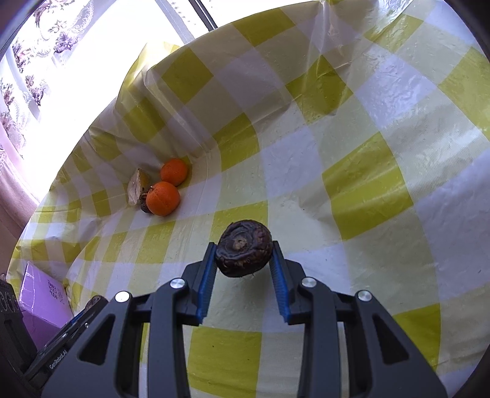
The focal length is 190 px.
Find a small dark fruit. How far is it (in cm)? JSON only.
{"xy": [244, 249], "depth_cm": 10.6}
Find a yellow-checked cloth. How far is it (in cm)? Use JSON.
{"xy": [337, 125], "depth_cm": 13.4}
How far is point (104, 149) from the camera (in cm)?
26.1
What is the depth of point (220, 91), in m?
0.19
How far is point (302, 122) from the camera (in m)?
0.17
